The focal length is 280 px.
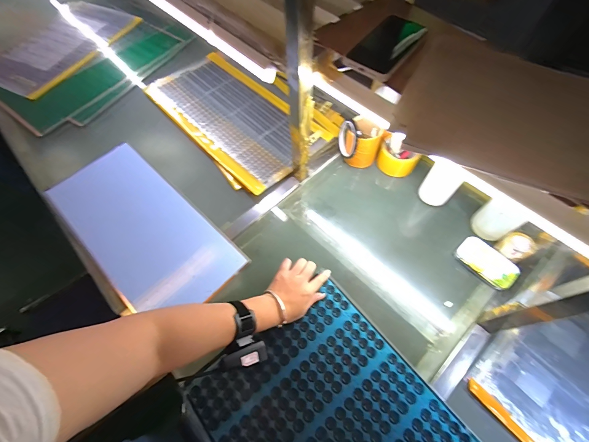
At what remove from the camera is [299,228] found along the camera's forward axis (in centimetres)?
66.4

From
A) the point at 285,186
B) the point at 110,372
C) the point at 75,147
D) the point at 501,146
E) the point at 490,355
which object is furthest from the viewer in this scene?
the point at 75,147

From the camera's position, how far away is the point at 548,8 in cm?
100.3

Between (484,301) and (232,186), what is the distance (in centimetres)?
61.0

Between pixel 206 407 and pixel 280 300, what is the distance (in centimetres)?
22.8

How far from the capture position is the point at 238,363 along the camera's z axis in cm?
43.1

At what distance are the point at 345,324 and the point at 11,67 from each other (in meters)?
1.234

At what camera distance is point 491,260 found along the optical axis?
592 millimetres

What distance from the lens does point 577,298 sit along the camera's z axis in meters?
0.354

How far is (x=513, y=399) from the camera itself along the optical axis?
19.51 inches

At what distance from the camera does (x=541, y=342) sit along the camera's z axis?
53.2 cm

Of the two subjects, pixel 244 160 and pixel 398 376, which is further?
pixel 244 160

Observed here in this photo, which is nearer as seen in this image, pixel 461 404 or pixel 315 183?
pixel 461 404

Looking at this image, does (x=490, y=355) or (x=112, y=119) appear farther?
(x=112, y=119)

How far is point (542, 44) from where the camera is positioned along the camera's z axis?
1.067 meters

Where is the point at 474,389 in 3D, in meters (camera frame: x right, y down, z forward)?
(0.317, 0.296, 0.497)

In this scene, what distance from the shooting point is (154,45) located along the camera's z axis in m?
1.021

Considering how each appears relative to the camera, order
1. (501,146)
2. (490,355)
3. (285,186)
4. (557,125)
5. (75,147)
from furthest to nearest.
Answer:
(75,147) > (285,186) > (490,355) > (501,146) > (557,125)

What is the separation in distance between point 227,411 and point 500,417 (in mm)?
473

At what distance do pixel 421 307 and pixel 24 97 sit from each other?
1.203 m

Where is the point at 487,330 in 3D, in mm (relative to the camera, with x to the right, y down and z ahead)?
(364, 205, 531)

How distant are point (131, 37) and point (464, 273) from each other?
1.266 metres

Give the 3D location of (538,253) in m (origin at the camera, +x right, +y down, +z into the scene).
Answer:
(0.546, 0.073, 0.632)
